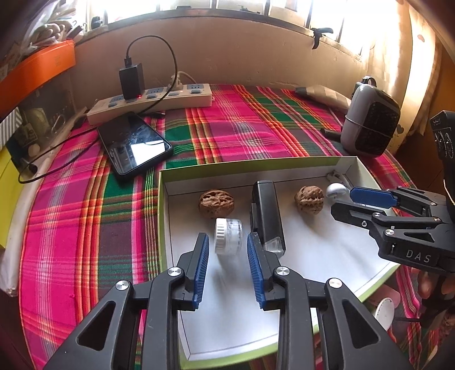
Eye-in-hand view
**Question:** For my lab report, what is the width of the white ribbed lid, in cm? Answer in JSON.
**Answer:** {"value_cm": 2.0}

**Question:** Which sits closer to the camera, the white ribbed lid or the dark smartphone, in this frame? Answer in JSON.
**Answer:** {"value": "white ribbed lid"}

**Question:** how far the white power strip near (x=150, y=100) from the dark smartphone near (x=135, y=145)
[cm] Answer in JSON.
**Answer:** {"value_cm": 12.0}

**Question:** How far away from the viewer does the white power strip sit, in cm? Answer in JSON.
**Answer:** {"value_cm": 26.1}

